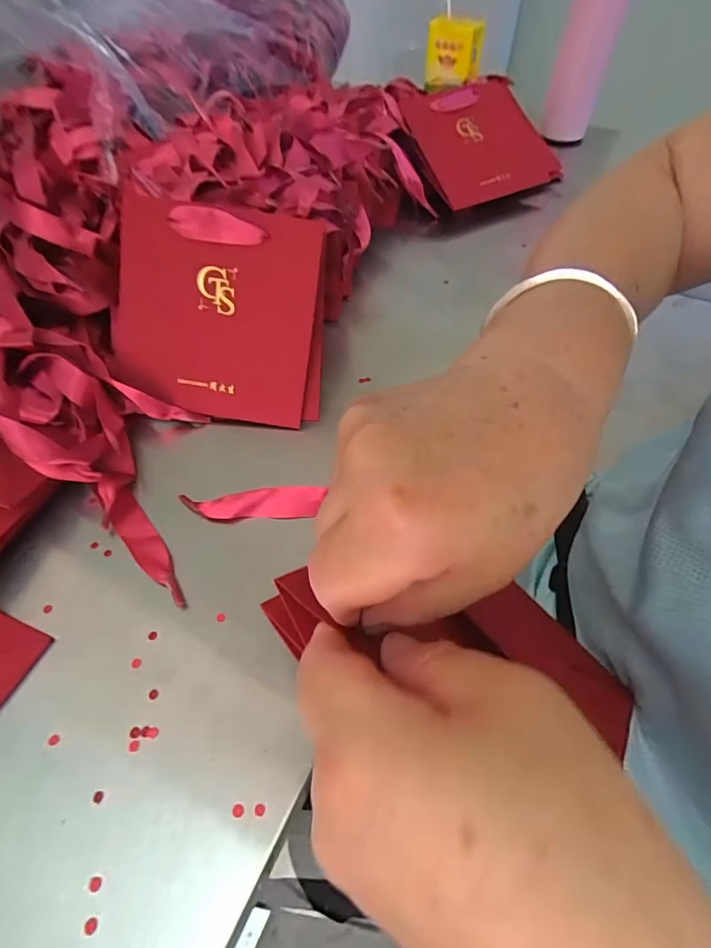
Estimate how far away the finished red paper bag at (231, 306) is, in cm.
32.2
